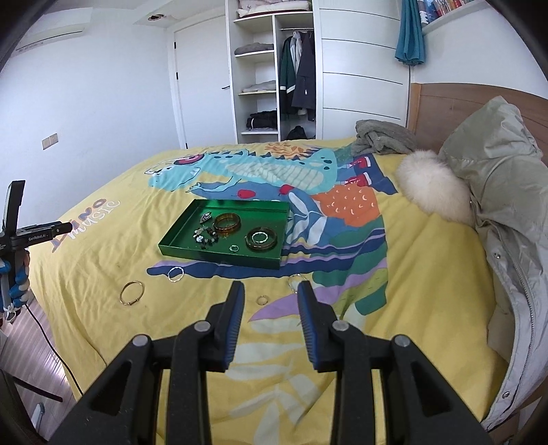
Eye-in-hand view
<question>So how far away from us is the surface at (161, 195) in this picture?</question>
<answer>28.9 in</answer>
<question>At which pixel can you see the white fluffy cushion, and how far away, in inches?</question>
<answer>(434, 186), 14.0 in</answer>
